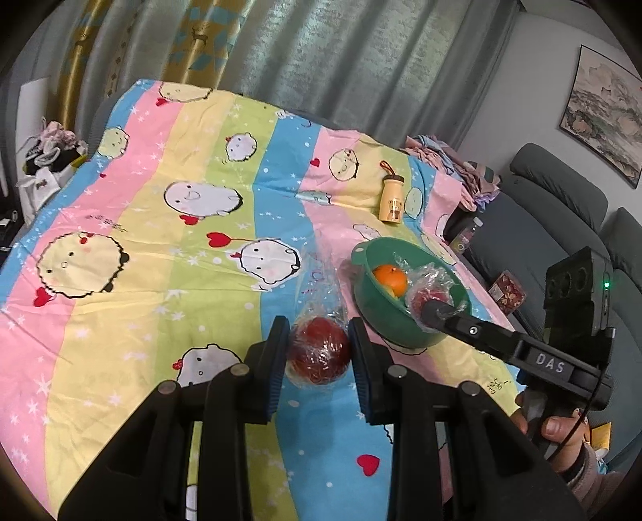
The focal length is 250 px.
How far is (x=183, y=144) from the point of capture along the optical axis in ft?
1.523

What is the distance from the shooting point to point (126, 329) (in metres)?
0.196

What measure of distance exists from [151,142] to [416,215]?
0.837 metres

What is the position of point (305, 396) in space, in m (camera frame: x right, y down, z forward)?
(-0.017, 0.139, 0.227)

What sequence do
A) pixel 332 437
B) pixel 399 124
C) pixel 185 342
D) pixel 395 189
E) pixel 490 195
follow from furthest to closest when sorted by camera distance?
1. pixel 399 124
2. pixel 490 195
3. pixel 395 189
4. pixel 185 342
5. pixel 332 437

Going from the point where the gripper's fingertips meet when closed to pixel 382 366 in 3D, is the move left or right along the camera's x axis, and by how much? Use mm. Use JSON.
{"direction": "right", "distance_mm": 23}

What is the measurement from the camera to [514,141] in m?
0.956

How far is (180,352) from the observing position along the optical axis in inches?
8.28

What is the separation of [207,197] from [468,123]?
5.310 ft

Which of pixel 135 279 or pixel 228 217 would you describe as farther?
pixel 228 217

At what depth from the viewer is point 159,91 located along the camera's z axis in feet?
1.320

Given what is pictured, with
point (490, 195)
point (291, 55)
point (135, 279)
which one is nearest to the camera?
point (135, 279)

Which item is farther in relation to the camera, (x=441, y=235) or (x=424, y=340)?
(x=441, y=235)

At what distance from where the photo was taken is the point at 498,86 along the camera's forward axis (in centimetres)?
97.1

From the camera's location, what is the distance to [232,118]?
494 millimetres

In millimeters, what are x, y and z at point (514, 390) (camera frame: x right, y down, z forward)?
(390, 261, 332)

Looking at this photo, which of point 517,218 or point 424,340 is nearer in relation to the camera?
point 424,340

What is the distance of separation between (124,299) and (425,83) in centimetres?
145.8

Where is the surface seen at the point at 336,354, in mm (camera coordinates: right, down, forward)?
(7, 41, 102)

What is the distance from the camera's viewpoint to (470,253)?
0.840 m

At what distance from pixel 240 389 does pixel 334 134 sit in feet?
2.221

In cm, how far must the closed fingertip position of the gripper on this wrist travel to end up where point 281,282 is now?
23.1

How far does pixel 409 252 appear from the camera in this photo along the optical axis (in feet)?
1.453

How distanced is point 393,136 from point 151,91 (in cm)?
114.2

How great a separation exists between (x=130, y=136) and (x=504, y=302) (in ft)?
3.844

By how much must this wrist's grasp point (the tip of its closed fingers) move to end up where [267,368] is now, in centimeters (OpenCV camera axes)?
(-1.9, 0.4, -5.0)

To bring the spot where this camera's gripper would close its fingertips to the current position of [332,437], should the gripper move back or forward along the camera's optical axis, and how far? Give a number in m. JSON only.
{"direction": "forward", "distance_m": 0.067}
